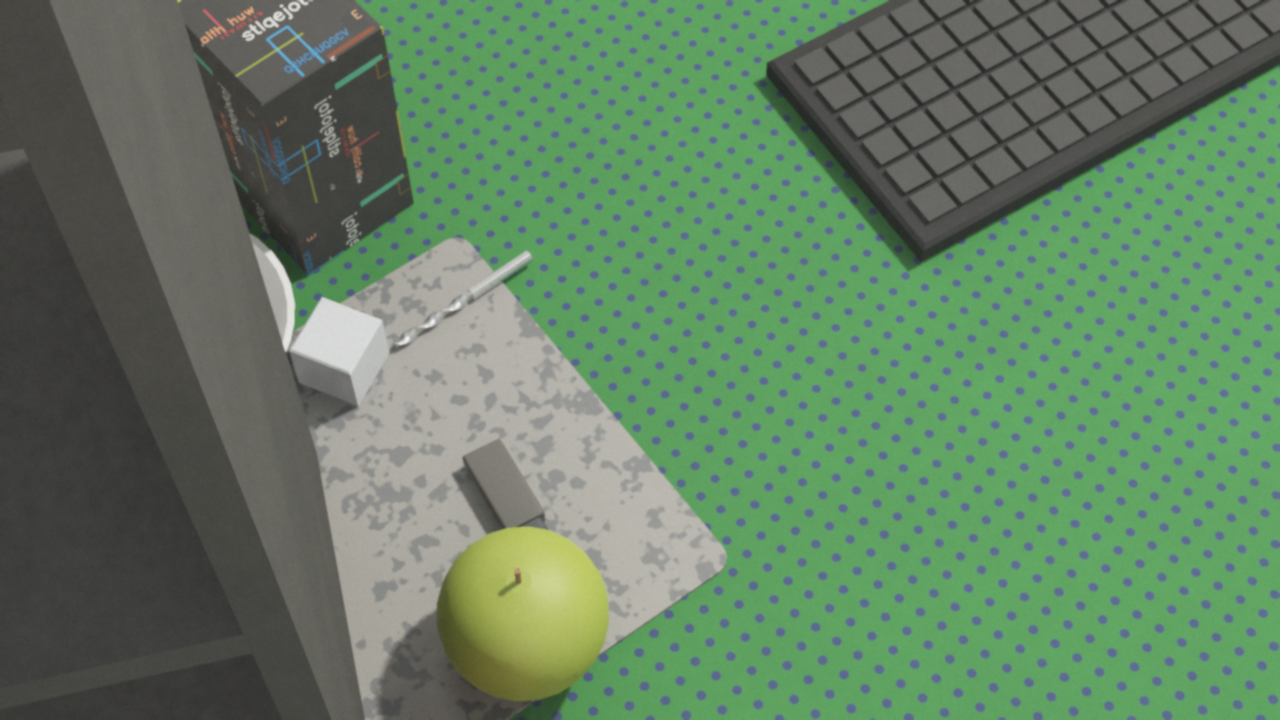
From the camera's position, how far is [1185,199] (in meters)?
0.96

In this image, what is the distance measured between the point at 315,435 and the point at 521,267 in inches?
4.89

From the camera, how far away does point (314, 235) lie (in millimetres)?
918

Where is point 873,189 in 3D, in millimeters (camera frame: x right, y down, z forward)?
(110, -80, 948)

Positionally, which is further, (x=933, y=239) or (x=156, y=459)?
(x=933, y=239)

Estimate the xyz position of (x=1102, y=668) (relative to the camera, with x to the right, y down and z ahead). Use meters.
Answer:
(0.193, 0.129, 0.841)

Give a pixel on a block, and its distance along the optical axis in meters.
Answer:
[339,351], 0.881 meters

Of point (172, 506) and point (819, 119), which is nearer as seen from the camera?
point (172, 506)

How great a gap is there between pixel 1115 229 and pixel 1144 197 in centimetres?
2.4

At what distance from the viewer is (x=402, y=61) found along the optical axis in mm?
1002

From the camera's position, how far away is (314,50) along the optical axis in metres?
0.84

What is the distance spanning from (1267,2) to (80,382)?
2.129ft

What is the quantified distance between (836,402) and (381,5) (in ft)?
1.04

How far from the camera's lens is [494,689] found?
798mm

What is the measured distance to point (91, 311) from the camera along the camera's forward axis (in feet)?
2.04

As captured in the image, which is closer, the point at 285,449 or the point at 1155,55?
the point at 285,449

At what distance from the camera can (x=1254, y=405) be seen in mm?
904

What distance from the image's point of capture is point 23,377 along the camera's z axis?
2.000ft
